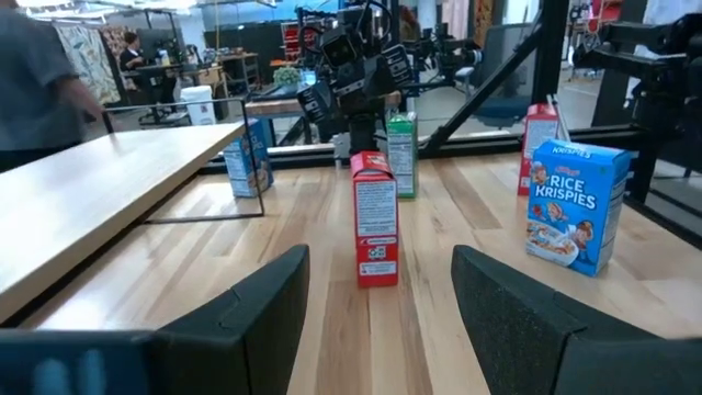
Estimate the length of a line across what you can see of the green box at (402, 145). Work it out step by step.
Physical span: about 12.8 cm
Endpoints: (402, 114), (402, 196)
Span in the image = 196 - 114 = 82 px
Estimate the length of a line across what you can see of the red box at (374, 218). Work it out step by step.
Physical span: about 4.1 cm
Endpoints: (355, 220), (397, 217)
Span in the image = sqrt((397 - 355)^2 + (220 - 217)^2) = 42 px
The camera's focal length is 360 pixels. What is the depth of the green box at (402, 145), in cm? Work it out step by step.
Distance = focal length * physical span / span in the image = 360 * 12.8 / 82 = 56.2 cm
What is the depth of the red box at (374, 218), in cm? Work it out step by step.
Distance = focal length * physical span / span in the image = 360 * 4.1 / 42 = 35.1 cm
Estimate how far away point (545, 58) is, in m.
0.662
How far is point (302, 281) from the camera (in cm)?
9.1
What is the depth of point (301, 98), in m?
0.582
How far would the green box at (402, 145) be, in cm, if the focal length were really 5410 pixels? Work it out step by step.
Distance = focal length * physical span / span in the image = 5410 * 12.8 / 82 = 844.5 cm
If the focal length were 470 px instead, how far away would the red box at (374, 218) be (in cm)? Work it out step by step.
Distance = focal length * physical span / span in the image = 470 * 4.1 / 42 = 45.9 cm
